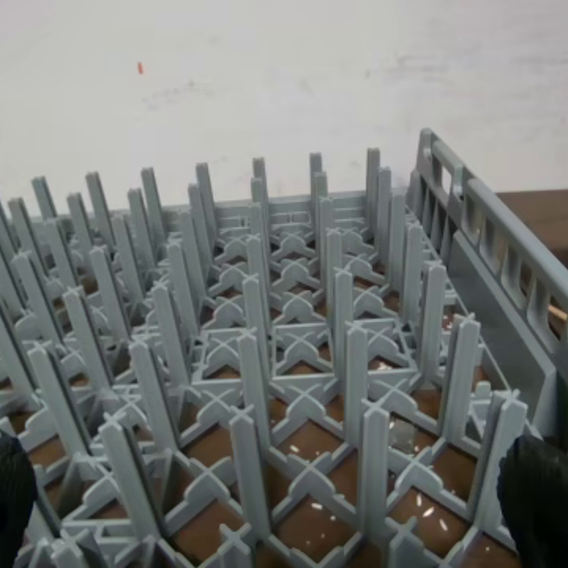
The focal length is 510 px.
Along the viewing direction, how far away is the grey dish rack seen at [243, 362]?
around 10.4 inches

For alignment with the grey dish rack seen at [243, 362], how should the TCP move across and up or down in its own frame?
left 0.3 inches and down 3.1 inches

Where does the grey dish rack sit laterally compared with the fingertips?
left 0.3 inches

